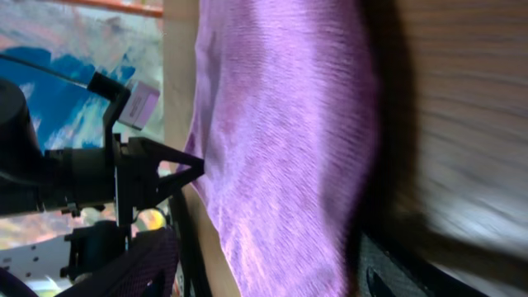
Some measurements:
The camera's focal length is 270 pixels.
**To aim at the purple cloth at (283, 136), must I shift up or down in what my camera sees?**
up

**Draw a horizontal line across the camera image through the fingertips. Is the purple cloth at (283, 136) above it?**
yes

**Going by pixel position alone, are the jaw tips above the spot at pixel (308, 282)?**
yes

